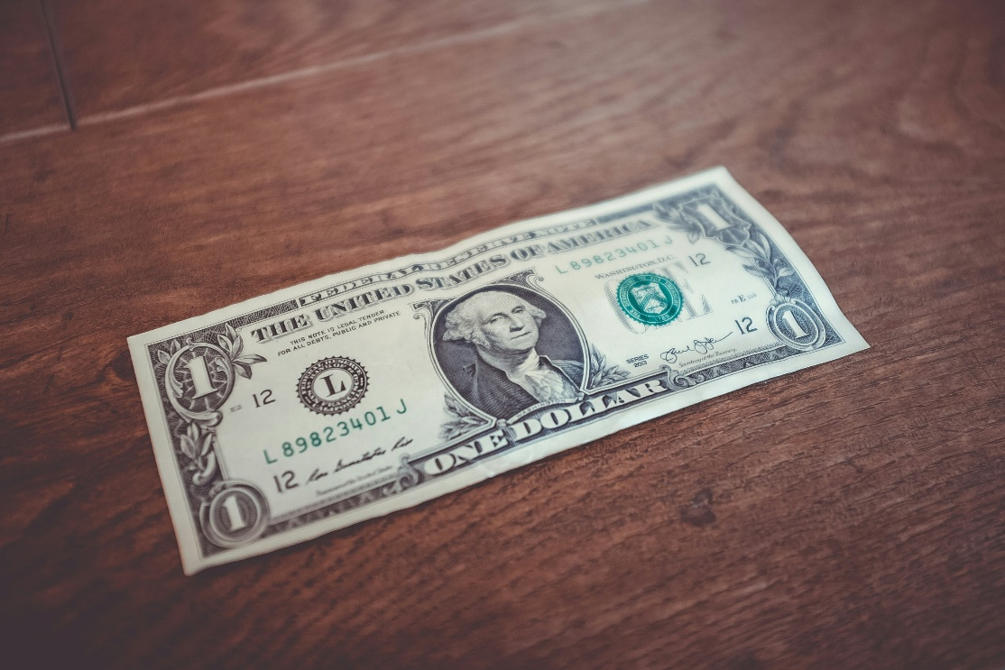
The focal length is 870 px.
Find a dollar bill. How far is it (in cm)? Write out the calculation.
Pixel: (470, 363)
Edges: (159, 454), (807, 263)
Span in pixels = sqrt((807 - 159)^2 + (454 - 263)^2) = 676 px
Physical span ≈ 14.6 cm
Depth = focal length * physical span / span in pixels = 870 * 14.6 / 676 = 18.8 cm
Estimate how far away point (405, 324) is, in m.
0.19
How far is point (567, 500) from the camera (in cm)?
17.1
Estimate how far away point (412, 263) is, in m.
0.20
